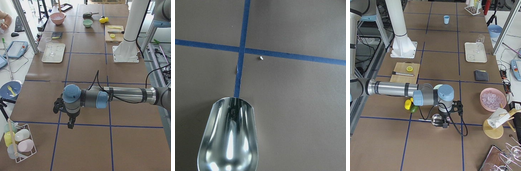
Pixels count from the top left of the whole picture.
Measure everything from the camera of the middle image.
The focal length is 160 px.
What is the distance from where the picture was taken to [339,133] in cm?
32.7

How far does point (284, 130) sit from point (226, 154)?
0.11 metres

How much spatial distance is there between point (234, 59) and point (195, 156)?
0.19 metres

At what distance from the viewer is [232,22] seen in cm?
30.3

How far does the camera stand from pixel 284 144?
31.4cm

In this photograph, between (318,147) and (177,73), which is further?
(318,147)

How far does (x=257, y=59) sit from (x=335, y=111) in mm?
180

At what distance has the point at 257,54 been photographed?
0.31 metres

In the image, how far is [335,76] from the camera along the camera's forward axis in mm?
326

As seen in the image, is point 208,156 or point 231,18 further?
point 231,18

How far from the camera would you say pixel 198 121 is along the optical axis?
29.6 centimetres

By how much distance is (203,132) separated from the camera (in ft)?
0.97

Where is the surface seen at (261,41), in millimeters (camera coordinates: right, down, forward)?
(1, -83, 309)

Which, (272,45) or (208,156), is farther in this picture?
(272,45)

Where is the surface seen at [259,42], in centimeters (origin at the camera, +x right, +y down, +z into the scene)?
(-0.1, -8.0, 30.9)

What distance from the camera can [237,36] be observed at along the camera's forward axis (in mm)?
304

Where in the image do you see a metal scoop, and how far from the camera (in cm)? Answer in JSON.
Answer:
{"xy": [228, 138], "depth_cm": 27.3}

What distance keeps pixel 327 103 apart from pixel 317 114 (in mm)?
29
